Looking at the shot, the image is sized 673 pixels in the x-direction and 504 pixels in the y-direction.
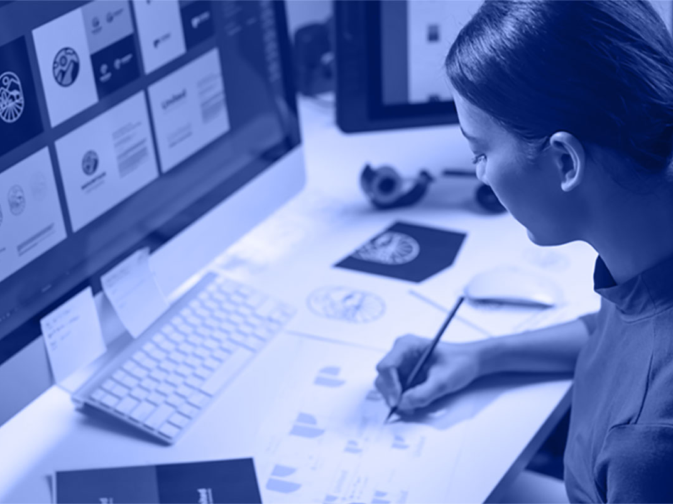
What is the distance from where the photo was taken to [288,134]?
1.38 m

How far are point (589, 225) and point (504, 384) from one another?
0.30 metres

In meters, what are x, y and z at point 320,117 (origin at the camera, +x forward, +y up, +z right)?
(1.82, 0.25, -0.03)

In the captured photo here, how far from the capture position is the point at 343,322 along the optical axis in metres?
1.25

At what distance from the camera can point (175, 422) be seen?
1068 mm

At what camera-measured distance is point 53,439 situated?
3.53 feet

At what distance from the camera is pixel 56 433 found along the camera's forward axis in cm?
108

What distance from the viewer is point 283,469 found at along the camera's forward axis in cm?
100

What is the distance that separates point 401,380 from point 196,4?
0.51 m

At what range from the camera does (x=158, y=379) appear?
1.12 metres

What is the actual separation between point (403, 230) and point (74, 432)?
1.95 feet

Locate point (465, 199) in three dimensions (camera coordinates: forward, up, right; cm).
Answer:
(156, 8, 21)

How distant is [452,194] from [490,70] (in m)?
0.73

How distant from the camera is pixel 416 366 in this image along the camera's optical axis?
1095 mm

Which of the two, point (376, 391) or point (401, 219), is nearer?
point (376, 391)

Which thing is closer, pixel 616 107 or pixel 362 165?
pixel 616 107

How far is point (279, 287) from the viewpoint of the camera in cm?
133

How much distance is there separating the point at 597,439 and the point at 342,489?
254mm

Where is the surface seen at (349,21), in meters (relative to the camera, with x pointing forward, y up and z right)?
(1.44, 0.34, 0.02)

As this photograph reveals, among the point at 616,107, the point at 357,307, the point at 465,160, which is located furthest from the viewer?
the point at 465,160

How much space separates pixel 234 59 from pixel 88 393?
460 millimetres

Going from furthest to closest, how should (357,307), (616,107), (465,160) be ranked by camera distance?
(465,160)
(357,307)
(616,107)

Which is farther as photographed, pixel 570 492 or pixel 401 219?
pixel 401 219
